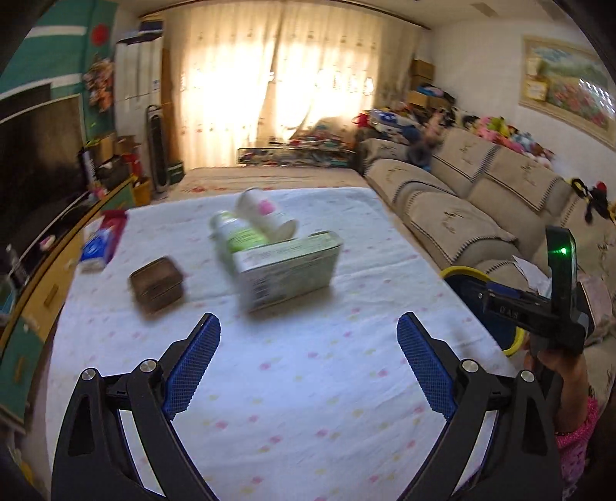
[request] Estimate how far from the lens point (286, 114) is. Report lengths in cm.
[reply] Depth: 237.2 centimetres.
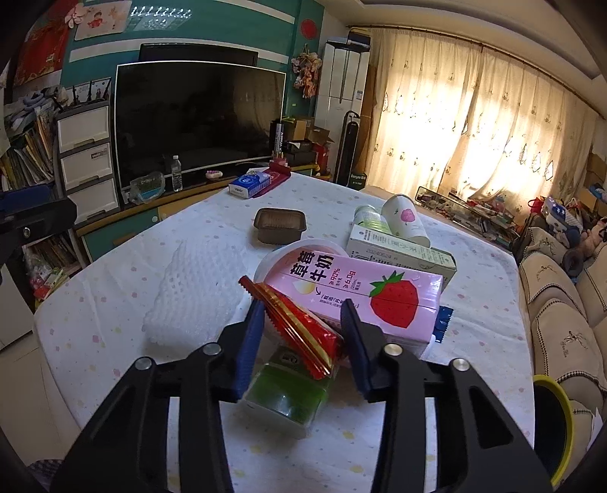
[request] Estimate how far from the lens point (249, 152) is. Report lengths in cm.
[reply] Depth: 186.6 centimetres.
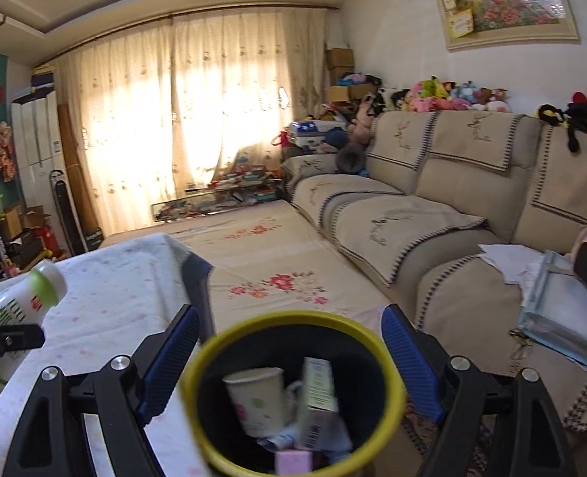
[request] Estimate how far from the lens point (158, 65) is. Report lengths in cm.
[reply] Depth: 206.5 centimetres.
